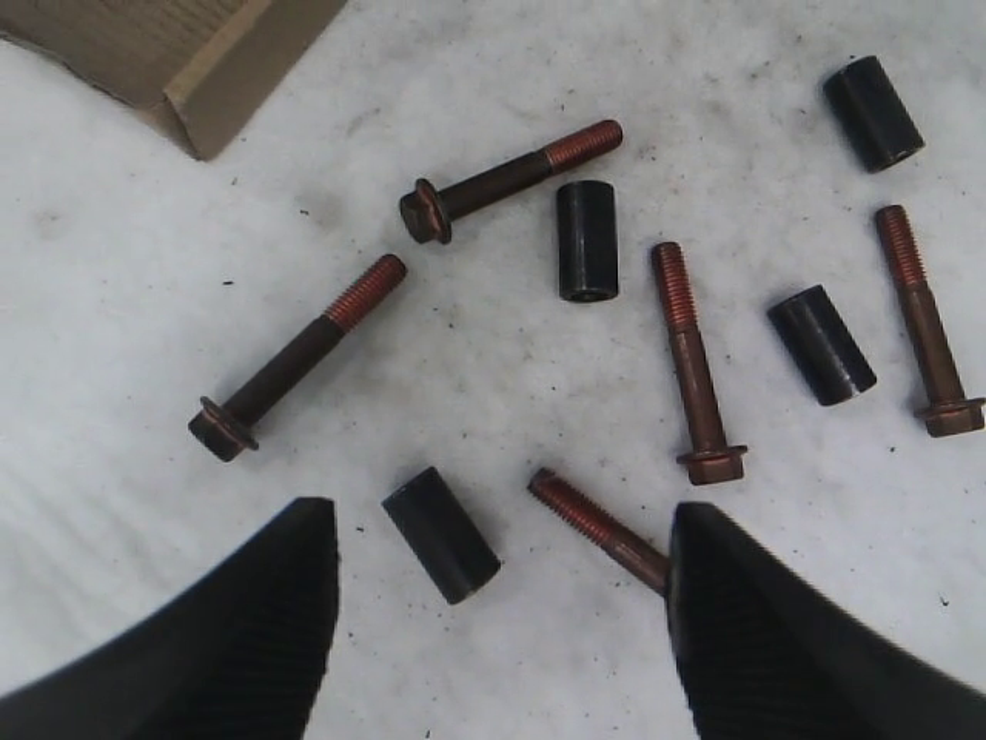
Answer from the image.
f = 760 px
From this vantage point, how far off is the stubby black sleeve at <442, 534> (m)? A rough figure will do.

around 0.20 metres

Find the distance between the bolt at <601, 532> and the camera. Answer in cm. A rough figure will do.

around 21 centimetres

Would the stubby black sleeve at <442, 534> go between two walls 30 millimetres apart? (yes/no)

yes

